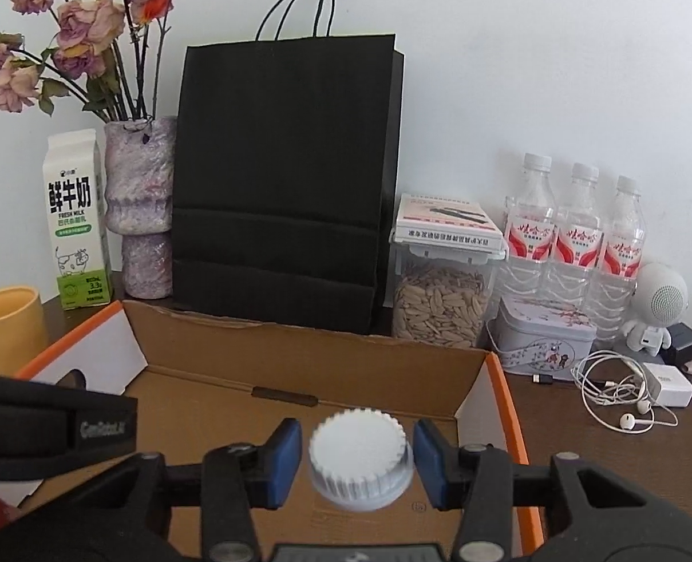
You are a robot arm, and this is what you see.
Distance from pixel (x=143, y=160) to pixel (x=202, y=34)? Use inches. ~8 inches
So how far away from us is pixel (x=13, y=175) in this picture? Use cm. That's 67 centimetres.
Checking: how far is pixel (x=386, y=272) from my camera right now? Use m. I'd estimate 0.47 metres.
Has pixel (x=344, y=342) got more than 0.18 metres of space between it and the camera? yes
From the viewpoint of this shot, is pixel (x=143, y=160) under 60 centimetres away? yes
